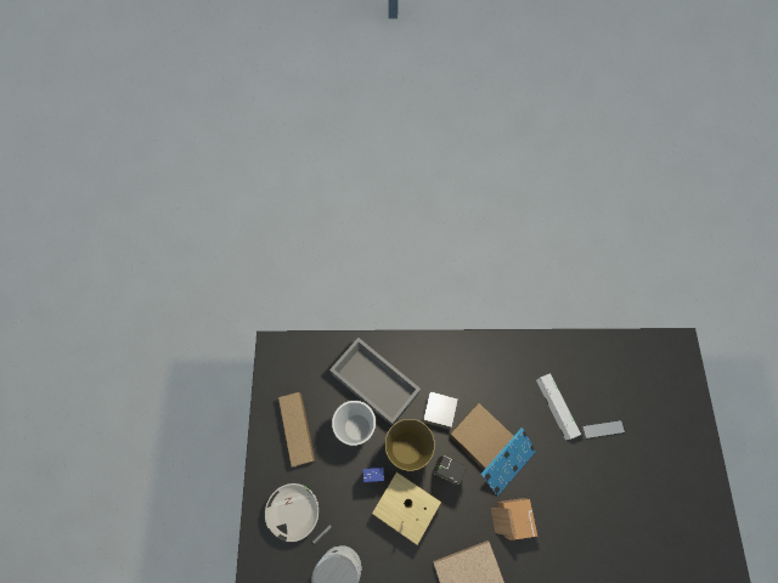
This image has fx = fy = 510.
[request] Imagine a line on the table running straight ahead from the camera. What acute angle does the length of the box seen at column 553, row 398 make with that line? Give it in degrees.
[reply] 21°
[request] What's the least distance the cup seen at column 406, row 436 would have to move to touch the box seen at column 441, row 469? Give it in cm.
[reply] 2cm
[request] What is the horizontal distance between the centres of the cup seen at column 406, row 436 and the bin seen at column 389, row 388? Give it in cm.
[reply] 14cm
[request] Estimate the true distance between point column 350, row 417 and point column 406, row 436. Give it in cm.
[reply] 12cm
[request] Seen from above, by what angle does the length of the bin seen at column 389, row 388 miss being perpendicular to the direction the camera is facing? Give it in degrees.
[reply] 40°
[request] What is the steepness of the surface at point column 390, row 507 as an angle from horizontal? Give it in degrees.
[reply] 0°
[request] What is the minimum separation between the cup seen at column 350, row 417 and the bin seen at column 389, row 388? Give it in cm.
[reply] 1cm
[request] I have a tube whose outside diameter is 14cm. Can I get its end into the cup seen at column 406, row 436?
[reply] No
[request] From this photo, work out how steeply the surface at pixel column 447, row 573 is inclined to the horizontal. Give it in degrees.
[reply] 0°
